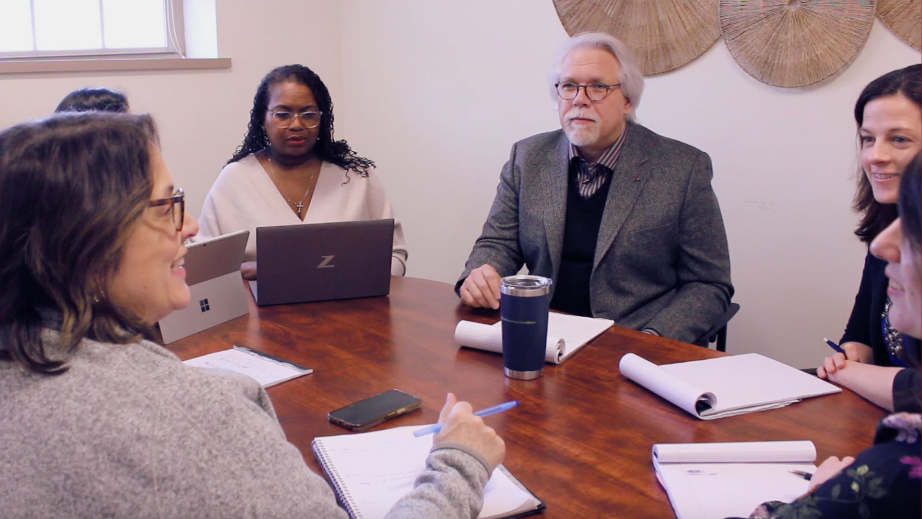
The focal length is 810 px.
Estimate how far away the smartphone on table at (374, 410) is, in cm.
136.6
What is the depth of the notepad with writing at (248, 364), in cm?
159.8
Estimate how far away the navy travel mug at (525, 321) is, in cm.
149.6
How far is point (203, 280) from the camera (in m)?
1.863
